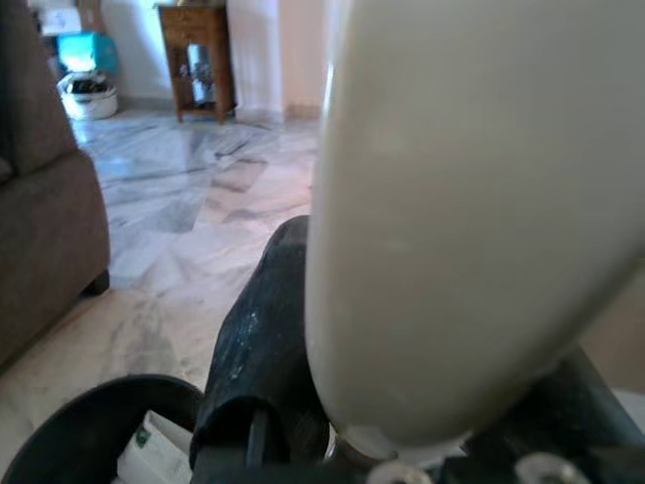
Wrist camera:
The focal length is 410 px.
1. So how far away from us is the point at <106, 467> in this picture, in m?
Somewhere near 0.706 m.
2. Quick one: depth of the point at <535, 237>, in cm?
About 5.1 cm.
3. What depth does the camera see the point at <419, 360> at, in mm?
That's 60 mm.
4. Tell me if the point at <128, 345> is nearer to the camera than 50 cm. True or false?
False
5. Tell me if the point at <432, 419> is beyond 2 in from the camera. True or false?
True
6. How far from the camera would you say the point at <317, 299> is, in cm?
Depth: 6.4 cm.
